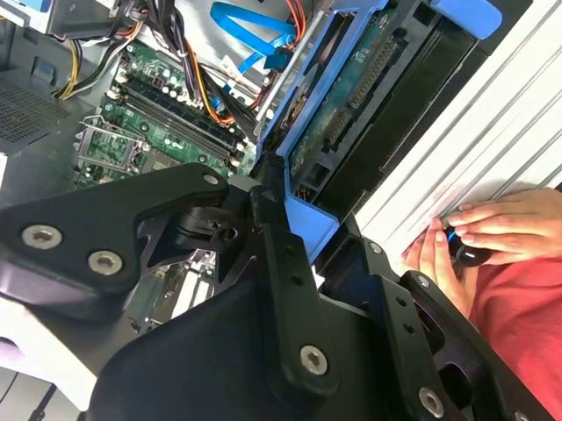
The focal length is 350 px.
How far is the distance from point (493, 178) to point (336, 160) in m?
0.415

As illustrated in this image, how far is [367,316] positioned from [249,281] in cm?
3.3

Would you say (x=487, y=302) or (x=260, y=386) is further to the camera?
(x=487, y=302)

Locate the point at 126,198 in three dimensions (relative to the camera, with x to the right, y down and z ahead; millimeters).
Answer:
(-37, -2, 84)

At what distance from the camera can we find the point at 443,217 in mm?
478

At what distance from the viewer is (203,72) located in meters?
0.328

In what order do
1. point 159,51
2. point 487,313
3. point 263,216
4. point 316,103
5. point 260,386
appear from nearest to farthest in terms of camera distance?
1. point 260,386
2. point 263,216
3. point 316,103
4. point 159,51
5. point 487,313

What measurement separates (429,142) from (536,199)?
0.492 ft

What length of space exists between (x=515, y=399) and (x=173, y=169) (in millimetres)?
107

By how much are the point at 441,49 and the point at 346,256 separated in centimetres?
7.2

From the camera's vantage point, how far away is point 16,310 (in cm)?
6.2

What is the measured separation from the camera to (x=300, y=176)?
13.0cm

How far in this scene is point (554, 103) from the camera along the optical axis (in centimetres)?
40.0

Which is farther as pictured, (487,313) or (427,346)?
(487,313)

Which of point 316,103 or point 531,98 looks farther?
point 531,98

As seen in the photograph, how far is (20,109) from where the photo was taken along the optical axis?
328mm

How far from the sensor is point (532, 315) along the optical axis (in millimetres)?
606

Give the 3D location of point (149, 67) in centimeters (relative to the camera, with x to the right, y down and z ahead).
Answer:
(-13.8, -15.1, 37.0)

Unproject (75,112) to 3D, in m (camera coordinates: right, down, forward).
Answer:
(-0.220, -0.104, 0.374)

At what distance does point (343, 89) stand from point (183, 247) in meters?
0.076

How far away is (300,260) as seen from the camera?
8.7 cm

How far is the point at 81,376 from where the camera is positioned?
60 mm

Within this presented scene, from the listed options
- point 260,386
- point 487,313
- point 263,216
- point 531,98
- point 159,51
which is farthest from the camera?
point 487,313
